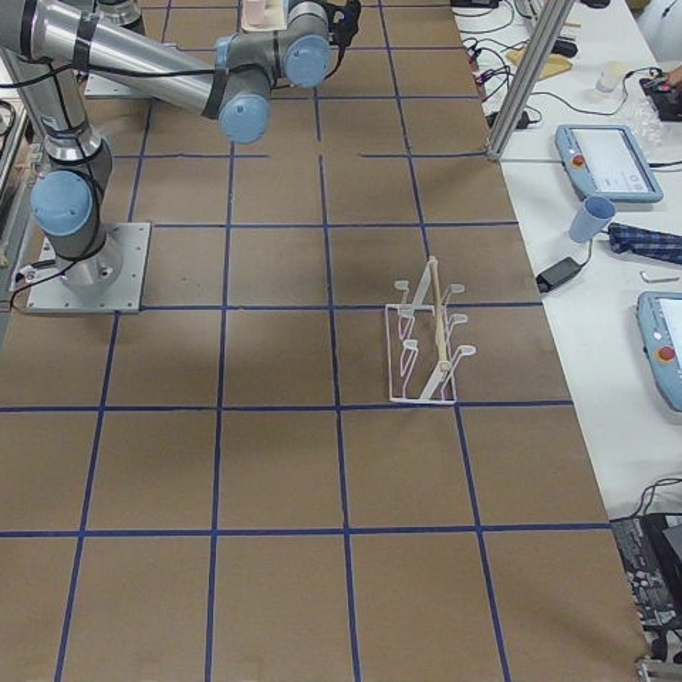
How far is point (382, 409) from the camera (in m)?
1.058
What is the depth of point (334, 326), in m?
1.153
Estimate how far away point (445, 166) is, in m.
1.395
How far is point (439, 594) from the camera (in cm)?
89.2
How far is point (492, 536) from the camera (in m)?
0.936
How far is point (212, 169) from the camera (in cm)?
139.4
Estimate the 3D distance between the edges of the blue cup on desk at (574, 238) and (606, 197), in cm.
12.2
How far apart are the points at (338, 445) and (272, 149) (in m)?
0.839
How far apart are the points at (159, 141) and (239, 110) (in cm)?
72.3
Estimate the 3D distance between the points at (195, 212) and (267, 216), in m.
0.183
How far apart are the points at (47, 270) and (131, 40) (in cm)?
61.6
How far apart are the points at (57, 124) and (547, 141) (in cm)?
135.2
